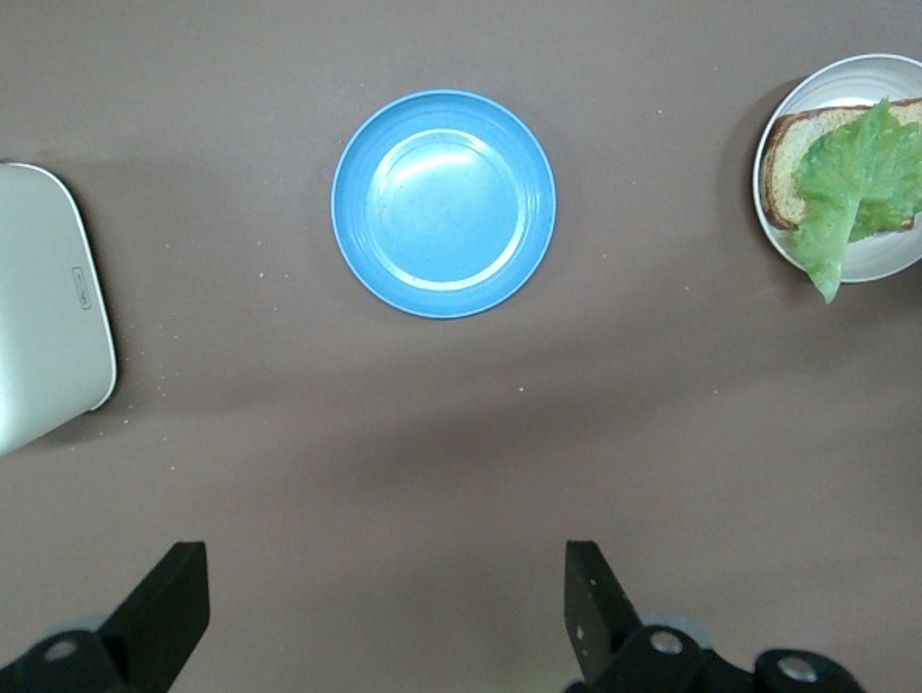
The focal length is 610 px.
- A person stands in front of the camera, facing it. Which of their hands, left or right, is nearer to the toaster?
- Right.
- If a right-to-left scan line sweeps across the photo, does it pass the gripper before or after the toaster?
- Before.
